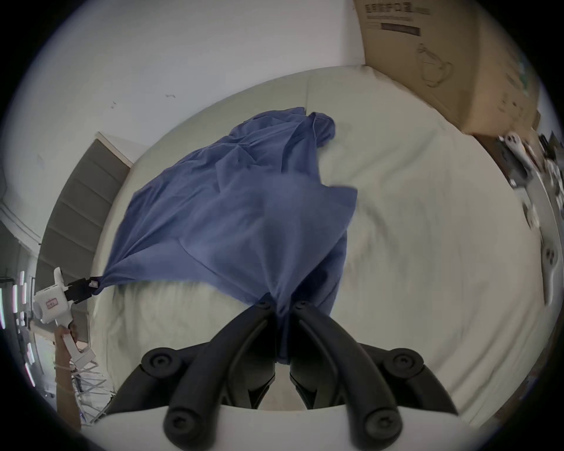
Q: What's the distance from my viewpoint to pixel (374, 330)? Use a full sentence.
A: The estimated depth of pixel (374, 330) from the camera is 124 mm.
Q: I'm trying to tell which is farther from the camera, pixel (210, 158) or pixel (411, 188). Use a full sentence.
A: Ranking pixel (210, 158) and pixel (411, 188) by depth, the farther comes out as pixel (210, 158).
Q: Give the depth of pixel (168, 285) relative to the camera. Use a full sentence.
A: Relative to the camera, pixel (168, 285) sits at a depth of 222 mm.
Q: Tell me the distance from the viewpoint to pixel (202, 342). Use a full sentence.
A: Pixel (202, 342) has a depth from the camera of 166 mm.
